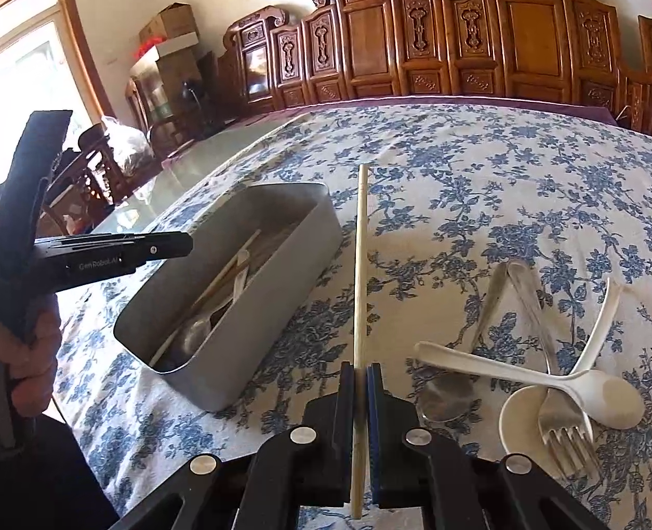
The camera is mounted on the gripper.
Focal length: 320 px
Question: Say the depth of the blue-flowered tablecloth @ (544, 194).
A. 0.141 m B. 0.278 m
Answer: B. 0.278 m

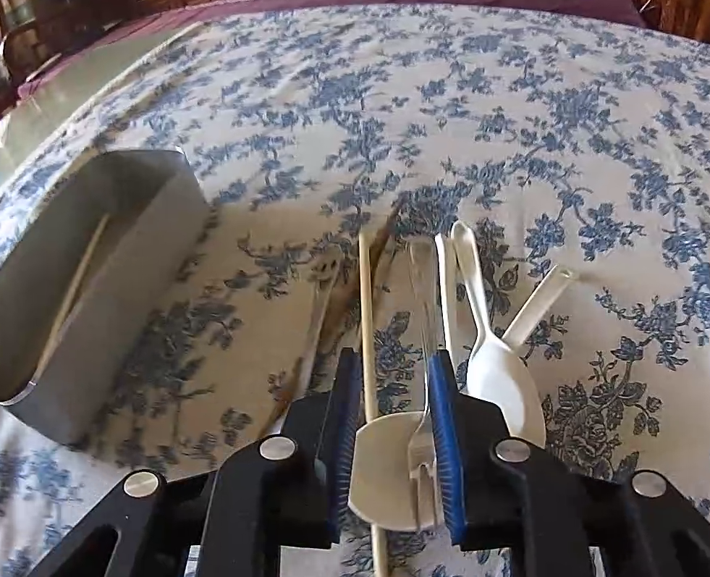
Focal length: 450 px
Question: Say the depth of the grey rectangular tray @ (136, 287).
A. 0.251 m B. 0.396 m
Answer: A. 0.251 m

